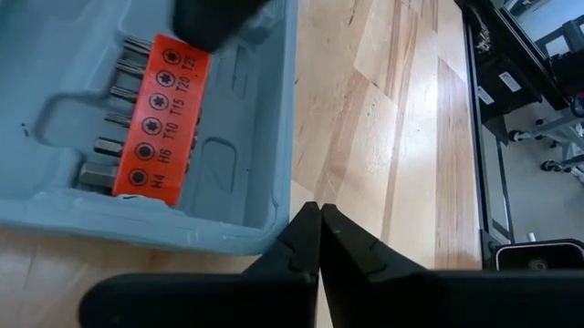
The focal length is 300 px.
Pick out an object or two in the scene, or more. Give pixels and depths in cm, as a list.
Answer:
- orange bit holder (160,115): 10.8 cm

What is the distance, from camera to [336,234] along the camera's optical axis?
7.7cm

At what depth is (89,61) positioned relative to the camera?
12.1 cm

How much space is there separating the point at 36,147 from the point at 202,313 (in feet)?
0.362

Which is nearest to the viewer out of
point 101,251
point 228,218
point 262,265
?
point 262,265

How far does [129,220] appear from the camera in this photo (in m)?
0.080

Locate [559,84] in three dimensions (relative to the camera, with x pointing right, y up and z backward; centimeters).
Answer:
(42.7, 13.3, -47.1)

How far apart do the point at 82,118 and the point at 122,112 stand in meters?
0.014

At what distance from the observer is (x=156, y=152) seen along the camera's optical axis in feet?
0.345

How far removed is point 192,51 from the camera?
120 millimetres

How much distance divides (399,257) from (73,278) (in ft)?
0.342

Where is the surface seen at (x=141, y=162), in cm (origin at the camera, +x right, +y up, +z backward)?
(-5.3, 0.1, -10.3)

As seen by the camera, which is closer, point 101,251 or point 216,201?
point 101,251

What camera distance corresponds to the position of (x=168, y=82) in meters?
0.113

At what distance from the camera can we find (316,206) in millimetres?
100

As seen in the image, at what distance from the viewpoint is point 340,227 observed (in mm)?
82

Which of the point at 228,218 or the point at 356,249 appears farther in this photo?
the point at 228,218
